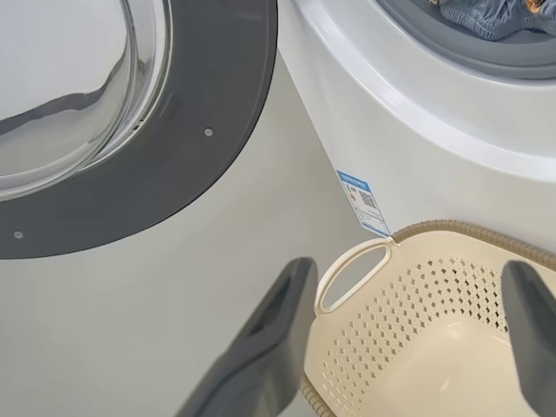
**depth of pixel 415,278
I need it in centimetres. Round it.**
Roughly 48 centimetres

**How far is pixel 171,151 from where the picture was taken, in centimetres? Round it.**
Roughly 47 centimetres

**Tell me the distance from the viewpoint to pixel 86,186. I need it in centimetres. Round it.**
Roughly 46 centimetres

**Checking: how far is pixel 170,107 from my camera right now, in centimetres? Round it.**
Roughly 44 centimetres

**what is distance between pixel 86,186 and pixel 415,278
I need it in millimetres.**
Roughly 325 millimetres

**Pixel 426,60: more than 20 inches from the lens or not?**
No

